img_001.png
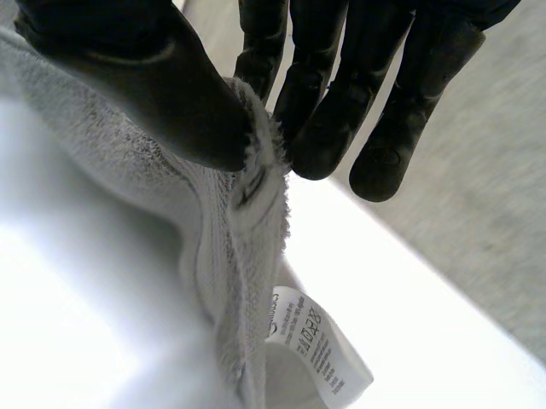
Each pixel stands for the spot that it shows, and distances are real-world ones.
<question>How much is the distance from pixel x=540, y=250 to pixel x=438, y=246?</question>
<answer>0.166 m.</answer>
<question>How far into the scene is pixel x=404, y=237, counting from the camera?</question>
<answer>0.724 m.</answer>
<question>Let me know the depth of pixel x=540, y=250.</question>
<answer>0.589 m.</answer>
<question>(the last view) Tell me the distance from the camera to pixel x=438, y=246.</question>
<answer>0.688 m.</answer>
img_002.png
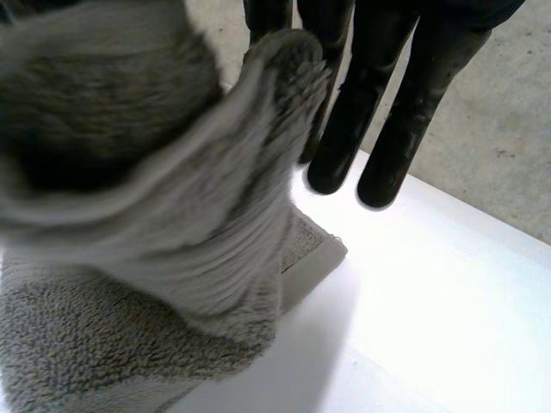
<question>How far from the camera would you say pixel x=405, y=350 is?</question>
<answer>0.209 m.</answer>
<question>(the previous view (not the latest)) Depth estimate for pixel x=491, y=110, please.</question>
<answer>0.593 m.</answer>
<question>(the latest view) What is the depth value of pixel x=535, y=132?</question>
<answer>0.569 m.</answer>
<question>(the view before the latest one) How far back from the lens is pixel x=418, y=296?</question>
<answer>0.579 m.</answer>
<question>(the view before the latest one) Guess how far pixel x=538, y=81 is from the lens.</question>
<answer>0.550 m.</answer>
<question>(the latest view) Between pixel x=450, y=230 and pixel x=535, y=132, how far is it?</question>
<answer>0.284 m.</answer>
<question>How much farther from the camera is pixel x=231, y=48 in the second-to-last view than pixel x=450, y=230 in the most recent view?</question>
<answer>0.449 m.</answer>
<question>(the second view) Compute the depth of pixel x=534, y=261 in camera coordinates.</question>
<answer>0.476 m.</answer>
